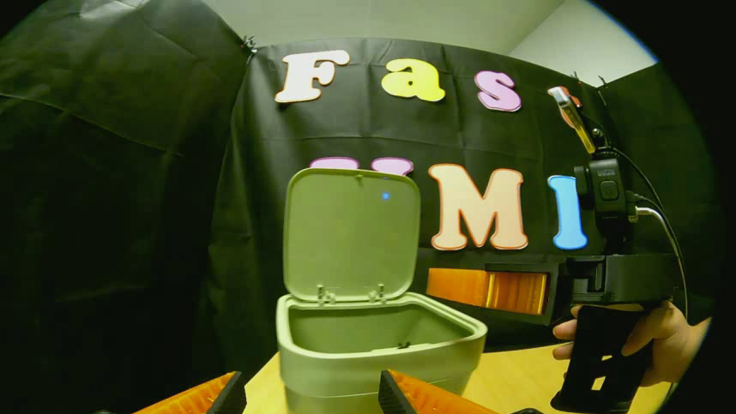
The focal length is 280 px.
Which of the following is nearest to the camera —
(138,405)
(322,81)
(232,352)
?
(138,405)

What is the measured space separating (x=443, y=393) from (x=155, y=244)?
678mm

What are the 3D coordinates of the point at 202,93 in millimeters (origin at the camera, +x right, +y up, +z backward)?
(-474, 422, -648)

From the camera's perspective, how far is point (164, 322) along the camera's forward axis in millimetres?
498

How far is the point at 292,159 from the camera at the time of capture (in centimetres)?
84.7

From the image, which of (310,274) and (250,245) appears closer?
(310,274)

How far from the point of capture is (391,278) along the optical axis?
38.5 centimetres

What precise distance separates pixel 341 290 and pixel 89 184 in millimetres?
520

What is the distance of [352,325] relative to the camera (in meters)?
0.360

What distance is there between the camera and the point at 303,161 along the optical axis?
844mm

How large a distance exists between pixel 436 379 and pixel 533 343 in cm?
84.2

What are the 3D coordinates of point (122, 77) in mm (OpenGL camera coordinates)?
(-497, 363, -338)

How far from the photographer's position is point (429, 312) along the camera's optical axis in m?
0.345

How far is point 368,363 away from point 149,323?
24.54 inches

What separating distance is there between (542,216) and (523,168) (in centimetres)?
19.0

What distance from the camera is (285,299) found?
32.8 cm

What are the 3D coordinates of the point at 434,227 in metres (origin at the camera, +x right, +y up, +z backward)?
(0.203, -0.066, -0.805)

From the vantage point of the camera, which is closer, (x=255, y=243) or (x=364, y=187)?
(x=364, y=187)

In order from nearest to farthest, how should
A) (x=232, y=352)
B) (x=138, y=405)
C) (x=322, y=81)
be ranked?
(x=138, y=405), (x=232, y=352), (x=322, y=81)

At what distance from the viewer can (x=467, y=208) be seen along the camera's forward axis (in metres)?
0.806

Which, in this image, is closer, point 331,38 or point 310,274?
point 310,274

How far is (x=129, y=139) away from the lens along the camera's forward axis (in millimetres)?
400

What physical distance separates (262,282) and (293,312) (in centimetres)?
56.9
